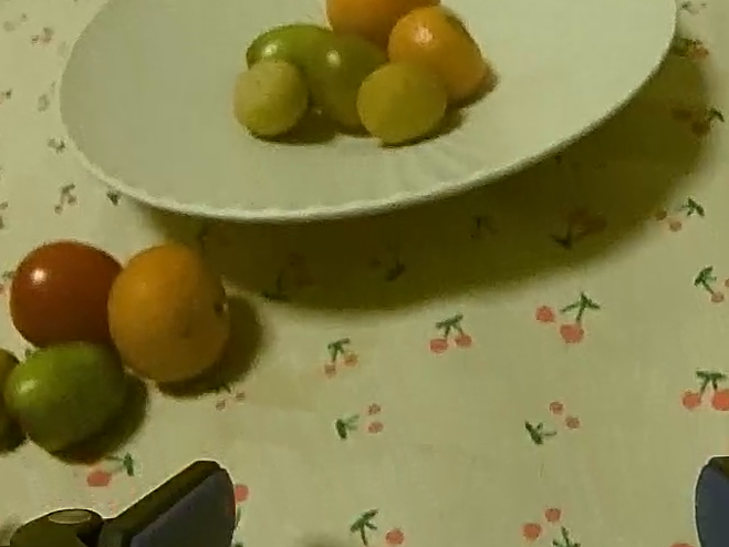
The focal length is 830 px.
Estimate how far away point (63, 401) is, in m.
0.192
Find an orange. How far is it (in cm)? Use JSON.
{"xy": [431, 39], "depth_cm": 26.0}
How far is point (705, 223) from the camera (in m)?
0.237
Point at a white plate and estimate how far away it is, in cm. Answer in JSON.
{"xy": [566, 4], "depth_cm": 28.4}
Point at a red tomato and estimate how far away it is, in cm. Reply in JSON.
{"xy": [56, 289], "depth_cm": 20.7}
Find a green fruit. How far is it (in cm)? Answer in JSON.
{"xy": [69, 389], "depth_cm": 19.3}
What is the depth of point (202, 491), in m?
0.114
